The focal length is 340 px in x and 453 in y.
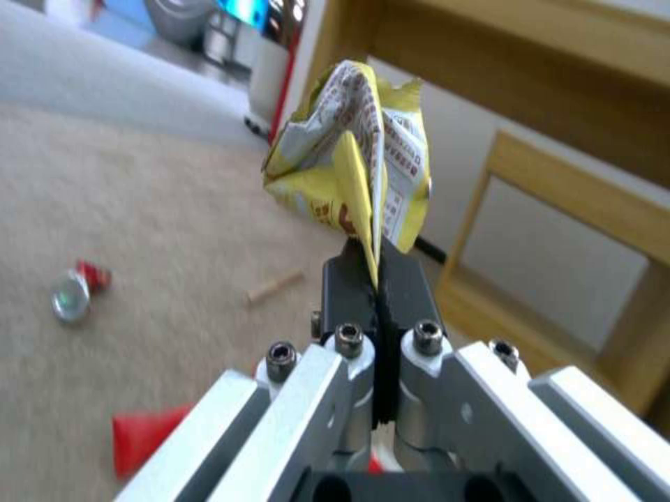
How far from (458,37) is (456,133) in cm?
45.7

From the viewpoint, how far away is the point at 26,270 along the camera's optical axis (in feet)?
1.89

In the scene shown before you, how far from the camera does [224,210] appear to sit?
3.744 feet

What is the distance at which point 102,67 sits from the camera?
213.7 cm

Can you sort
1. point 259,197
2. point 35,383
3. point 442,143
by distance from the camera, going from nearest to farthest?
point 35,383
point 259,197
point 442,143

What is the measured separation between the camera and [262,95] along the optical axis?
8.037 feet

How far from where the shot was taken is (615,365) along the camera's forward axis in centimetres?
113.8

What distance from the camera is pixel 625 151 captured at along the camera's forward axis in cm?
113.9

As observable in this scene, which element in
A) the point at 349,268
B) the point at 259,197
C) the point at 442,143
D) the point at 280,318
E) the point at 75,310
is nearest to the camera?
the point at 349,268

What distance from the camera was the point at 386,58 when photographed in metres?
1.52

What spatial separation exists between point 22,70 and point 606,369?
2.44m

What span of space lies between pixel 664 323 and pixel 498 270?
681mm

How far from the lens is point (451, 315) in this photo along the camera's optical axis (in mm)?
1132

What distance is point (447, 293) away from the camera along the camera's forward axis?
1.14 m

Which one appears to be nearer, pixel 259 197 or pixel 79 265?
pixel 79 265

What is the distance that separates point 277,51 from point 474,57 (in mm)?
1451

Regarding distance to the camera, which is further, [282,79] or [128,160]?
[282,79]

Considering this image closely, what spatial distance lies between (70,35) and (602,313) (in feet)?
11.52

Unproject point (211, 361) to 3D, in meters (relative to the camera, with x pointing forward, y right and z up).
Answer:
(0.583, -0.215, -0.143)

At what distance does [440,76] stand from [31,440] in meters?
1.47

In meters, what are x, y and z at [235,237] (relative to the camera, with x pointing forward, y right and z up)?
(1.012, -0.299, 0.032)

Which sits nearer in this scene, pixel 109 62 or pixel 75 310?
pixel 75 310

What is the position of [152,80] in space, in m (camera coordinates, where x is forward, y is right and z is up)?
(2.553, -1.391, 0.979)
